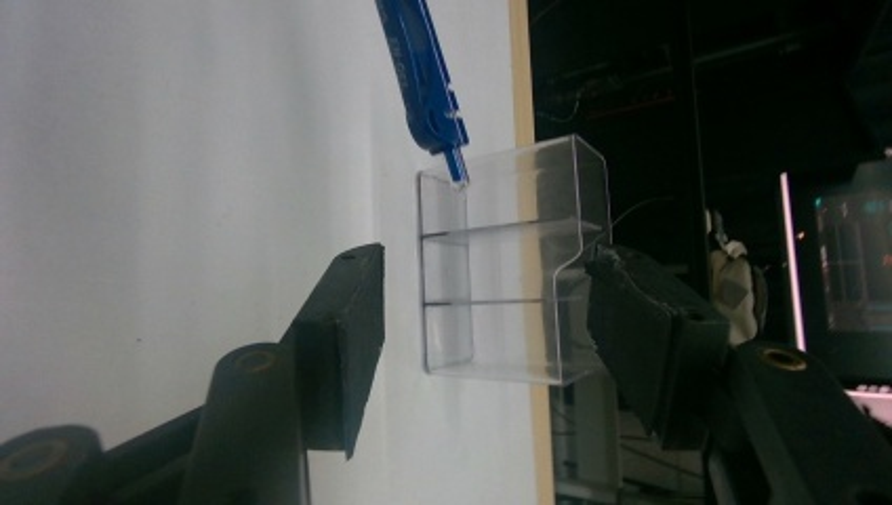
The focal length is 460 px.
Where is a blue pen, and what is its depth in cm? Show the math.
Pixel: (434, 120)
Edges: (404, 98), (448, 84)
Span in the image = √((448 − 404)² + (98 − 84)²) = 46 px
True span ≈ 1.2 cm
Depth = focal length × true span ÷ span in the image = 460 × 1.2 ÷ 46 = 12.0 cm
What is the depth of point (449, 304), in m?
0.280
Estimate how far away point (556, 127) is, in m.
1.949
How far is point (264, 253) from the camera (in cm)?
19.2
